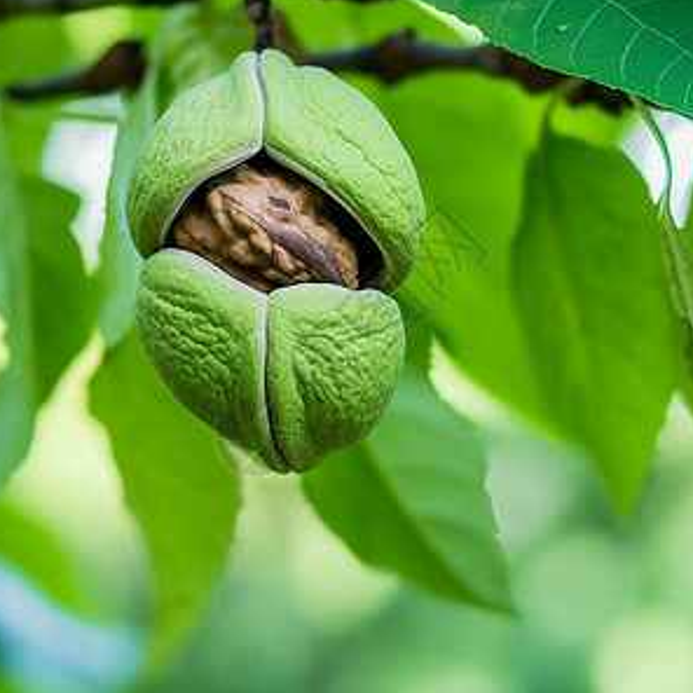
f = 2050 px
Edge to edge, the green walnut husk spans 3.4 cm.
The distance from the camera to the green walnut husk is 25.3 cm.
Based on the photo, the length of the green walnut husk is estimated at 5.2 cm.
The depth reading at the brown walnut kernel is 25.8 cm.
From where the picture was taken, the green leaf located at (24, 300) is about 32.9 cm away.
